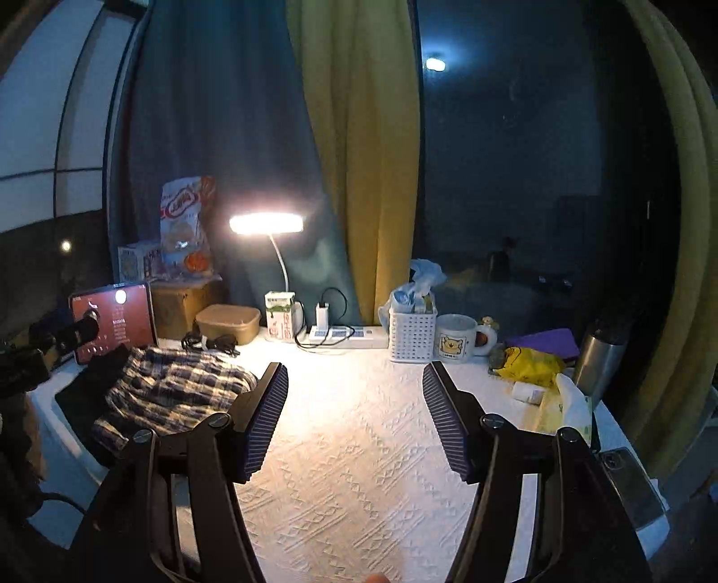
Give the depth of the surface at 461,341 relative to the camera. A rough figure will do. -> 0.55 m
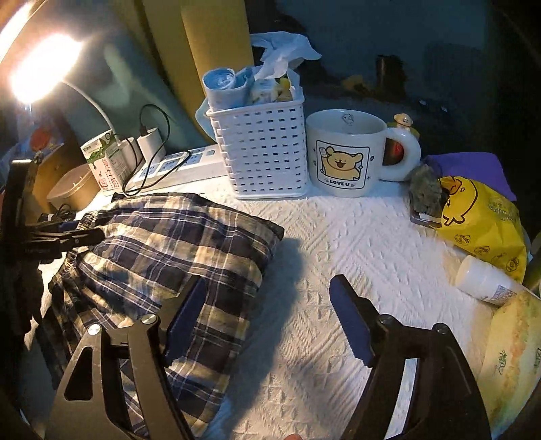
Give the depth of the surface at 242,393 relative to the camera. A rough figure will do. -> 0.11 m
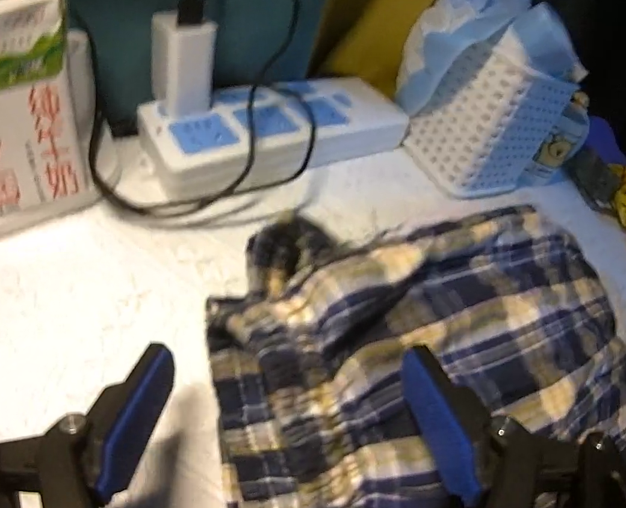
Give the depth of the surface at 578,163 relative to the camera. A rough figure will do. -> 0.34 m
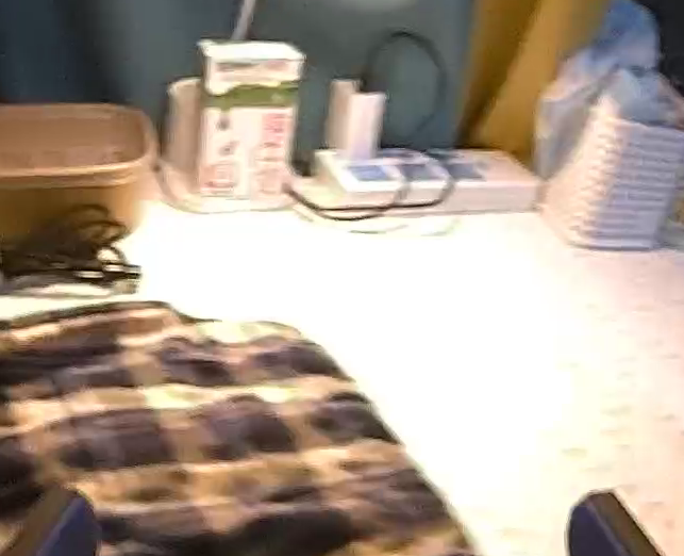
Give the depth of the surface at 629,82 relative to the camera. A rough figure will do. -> 0.45 m
